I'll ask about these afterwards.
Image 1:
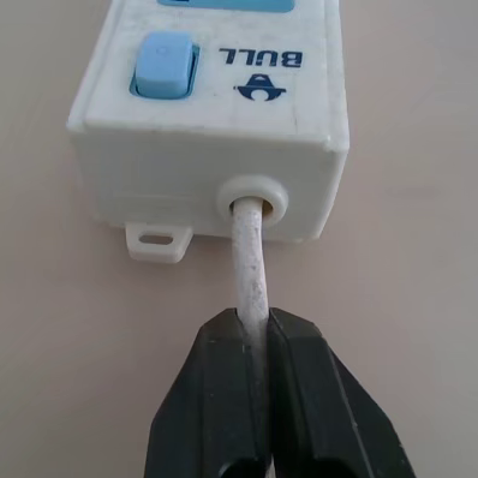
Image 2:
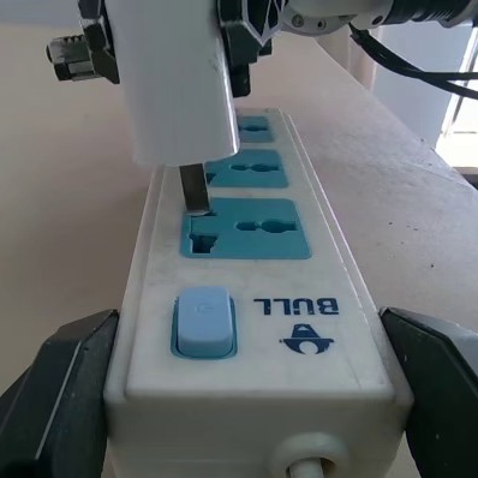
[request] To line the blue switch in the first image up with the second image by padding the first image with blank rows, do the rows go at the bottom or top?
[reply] top
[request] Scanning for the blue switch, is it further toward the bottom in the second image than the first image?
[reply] yes
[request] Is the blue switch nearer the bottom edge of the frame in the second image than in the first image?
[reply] yes
